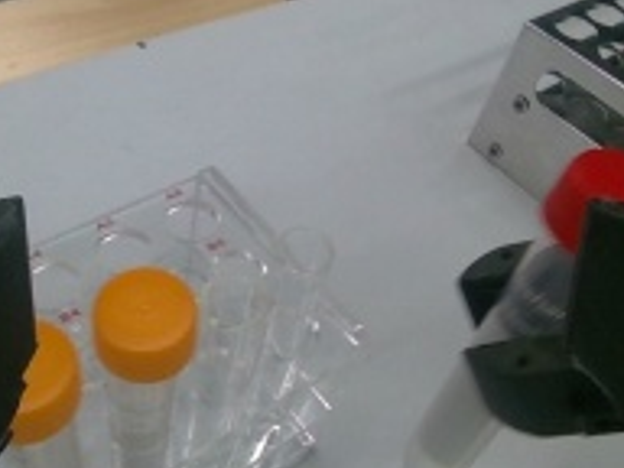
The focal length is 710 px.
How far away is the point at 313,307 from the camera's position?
20.6 cm

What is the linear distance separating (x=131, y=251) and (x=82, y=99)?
0.171 metres

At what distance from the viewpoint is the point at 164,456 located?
0.173m

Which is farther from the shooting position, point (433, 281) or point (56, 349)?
point (433, 281)

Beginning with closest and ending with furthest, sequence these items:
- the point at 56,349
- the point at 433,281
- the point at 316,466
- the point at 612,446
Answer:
the point at 56,349 < the point at 316,466 < the point at 612,446 < the point at 433,281

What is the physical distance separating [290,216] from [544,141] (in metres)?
0.125

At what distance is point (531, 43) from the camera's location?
1.077ft

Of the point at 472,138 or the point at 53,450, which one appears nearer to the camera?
the point at 53,450

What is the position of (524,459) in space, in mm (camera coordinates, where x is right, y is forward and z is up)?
(76, 267, -82)

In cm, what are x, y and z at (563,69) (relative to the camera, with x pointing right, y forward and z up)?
(10.8, 32.1, 7.2)

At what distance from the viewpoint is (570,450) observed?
273mm

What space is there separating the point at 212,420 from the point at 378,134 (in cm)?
22.4

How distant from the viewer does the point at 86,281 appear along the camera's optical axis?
0.641 feet

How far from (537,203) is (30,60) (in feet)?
0.940

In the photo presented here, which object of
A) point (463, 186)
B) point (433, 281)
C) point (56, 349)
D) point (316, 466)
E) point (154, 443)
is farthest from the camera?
point (463, 186)

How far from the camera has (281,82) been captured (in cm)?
38.5

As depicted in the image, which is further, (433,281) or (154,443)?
(433,281)

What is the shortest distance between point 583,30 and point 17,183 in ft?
0.854

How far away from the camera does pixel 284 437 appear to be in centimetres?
23.5

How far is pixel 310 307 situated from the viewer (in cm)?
20.5

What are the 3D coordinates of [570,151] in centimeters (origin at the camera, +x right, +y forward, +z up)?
(11.6, 33.6, 3.8)

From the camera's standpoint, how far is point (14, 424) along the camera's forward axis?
11.8 centimetres

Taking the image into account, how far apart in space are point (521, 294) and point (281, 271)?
0.276 feet
